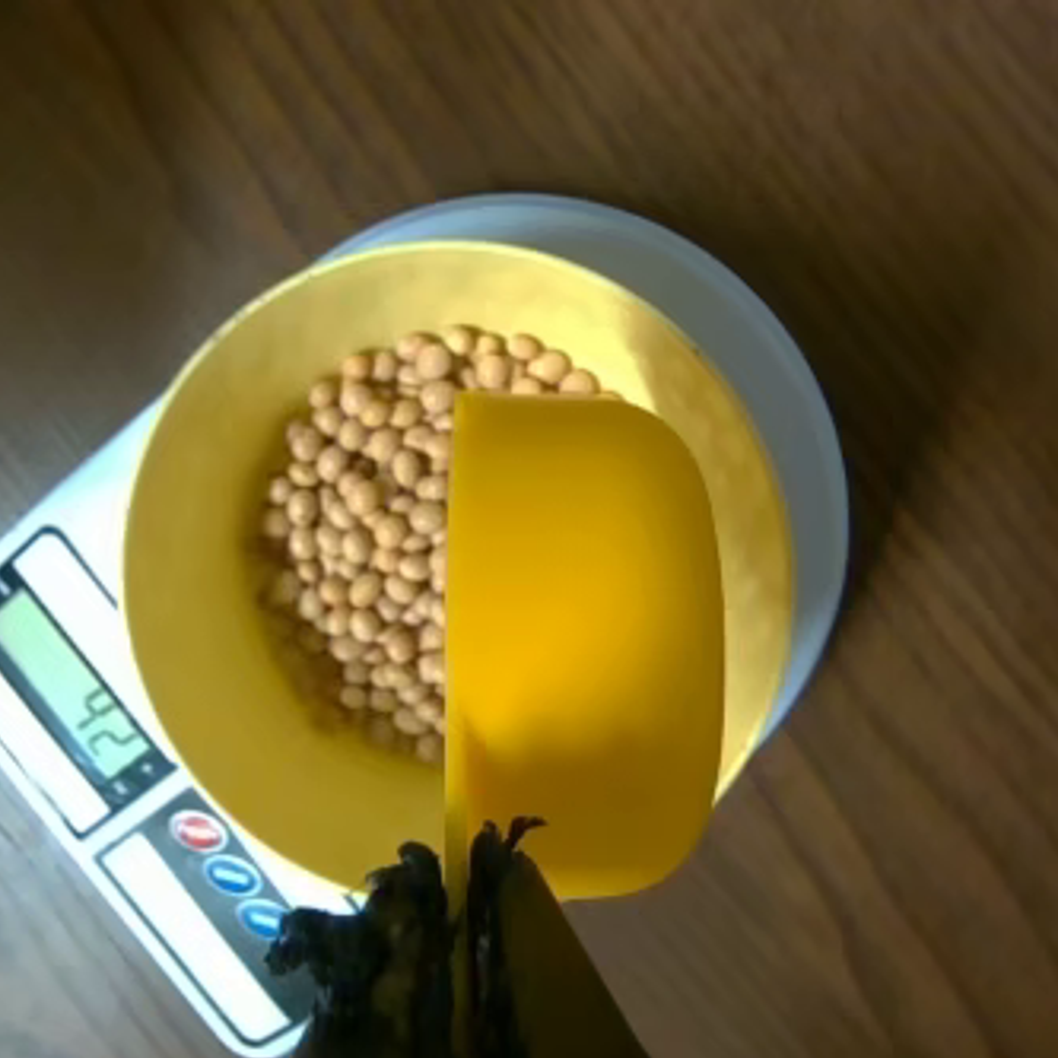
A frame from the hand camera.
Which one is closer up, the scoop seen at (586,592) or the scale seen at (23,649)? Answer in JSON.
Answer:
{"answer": "scoop"}
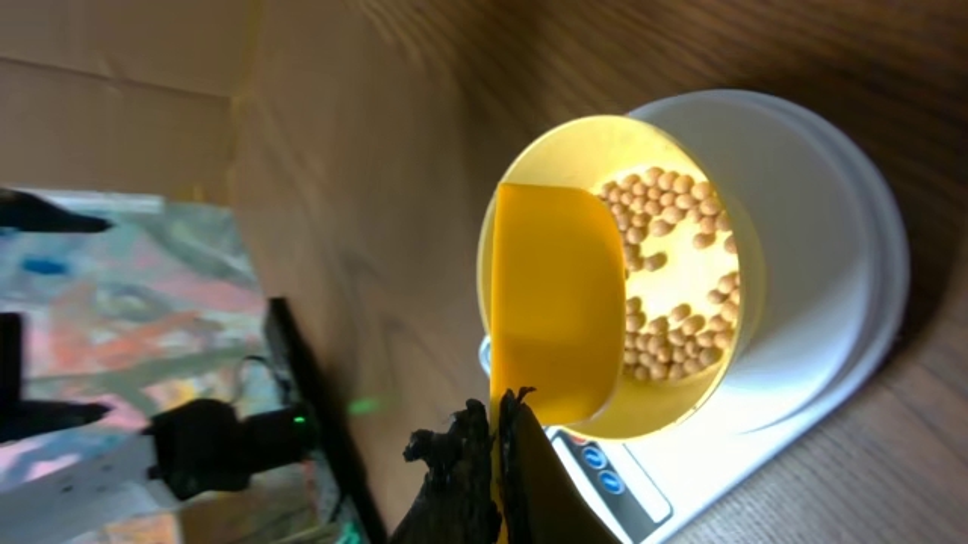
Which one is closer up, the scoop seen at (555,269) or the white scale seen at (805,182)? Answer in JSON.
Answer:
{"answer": "scoop"}
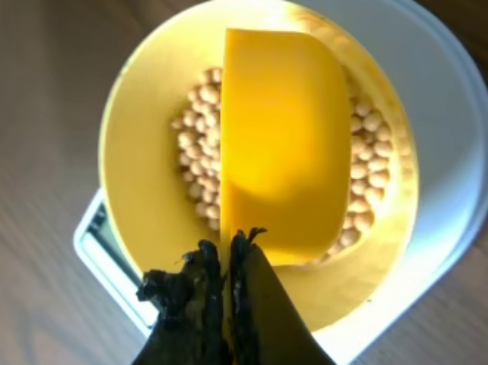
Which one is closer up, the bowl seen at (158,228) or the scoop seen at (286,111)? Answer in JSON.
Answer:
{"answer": "scoop"}
